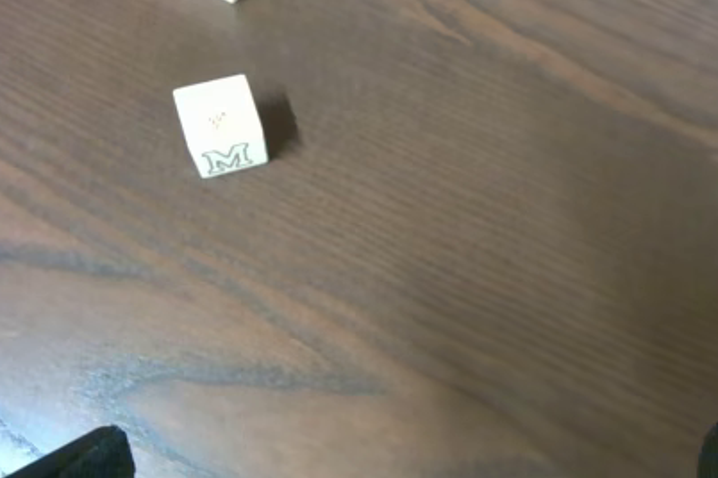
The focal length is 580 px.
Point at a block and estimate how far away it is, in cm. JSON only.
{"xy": [217, 107], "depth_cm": 23.8}
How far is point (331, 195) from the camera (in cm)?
26.6
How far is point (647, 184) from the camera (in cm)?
29.2
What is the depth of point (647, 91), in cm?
31.0
